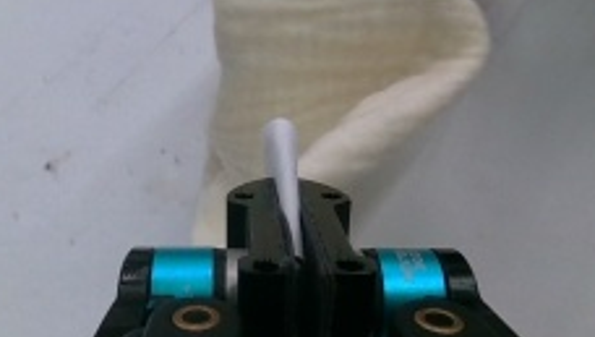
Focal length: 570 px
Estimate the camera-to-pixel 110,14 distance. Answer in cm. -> Roughly 30.5 centimeters
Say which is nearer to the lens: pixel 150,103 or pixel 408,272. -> Pixel 408,272
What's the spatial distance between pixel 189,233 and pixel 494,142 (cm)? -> Roughly 12.6 centimeters
